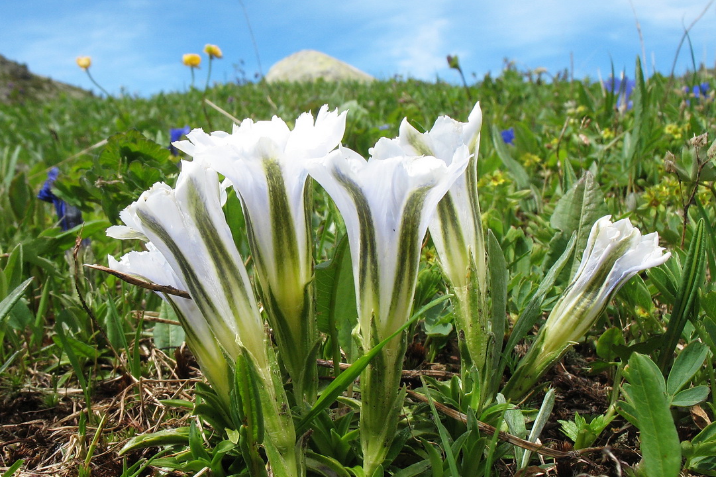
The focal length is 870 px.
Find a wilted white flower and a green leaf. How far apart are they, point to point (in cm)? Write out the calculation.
Wilted white flower: at (588, 295), depth ≈ 16.4 cm
Green leaf: at (357, 370), depth ≈ 14.3 cm
Difference across the image ≈ 4.6 cm
Depth difference = 16.4 - 14.3 = 2.1 cm
Distance = √(difference across the image² + depth difference²) = √(4.6² + 2.1²) = 5.1 cm
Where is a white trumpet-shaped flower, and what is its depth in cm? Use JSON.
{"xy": [219, 301], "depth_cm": 15.0}
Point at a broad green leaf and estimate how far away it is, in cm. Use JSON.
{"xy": [654, 424], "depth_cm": 14.1}
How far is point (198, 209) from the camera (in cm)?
14.6
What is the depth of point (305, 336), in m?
0.158
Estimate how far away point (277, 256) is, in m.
0.150
